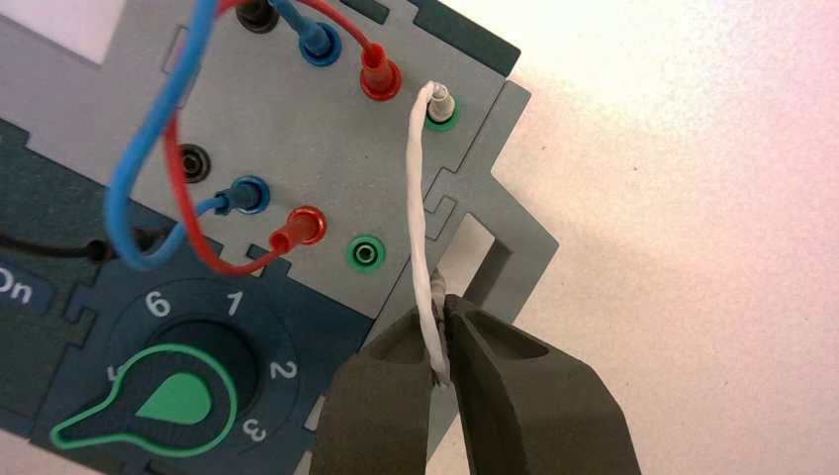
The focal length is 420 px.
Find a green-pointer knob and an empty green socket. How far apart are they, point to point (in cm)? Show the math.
Green-pointer knob: pixel (169, 397), depth ≈ 14.0 cm
Empty green socket: pixel (364, 252), depth ≈ 15.5 cm
Gap in the image plane ≈ 8.0 cm
Depth gap = 15.5 − 14.0 = 1.5 cm
Straight-line distance = √(gap in the image plane² + depth gap²) = √(8.0² + 1.5²) = 8.1 cm
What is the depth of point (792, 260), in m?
0.247
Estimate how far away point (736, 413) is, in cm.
26.6
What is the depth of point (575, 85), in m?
0.227
